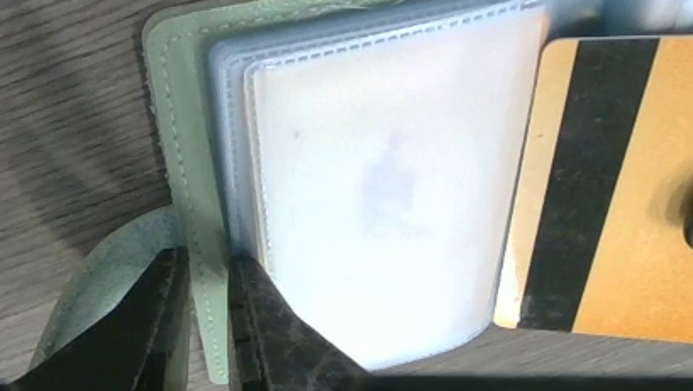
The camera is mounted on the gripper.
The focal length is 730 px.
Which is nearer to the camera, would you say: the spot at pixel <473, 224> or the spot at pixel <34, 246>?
the spot at pixel <34, 246>
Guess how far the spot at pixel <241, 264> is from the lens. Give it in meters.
~0.132 m
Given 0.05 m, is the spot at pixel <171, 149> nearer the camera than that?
no
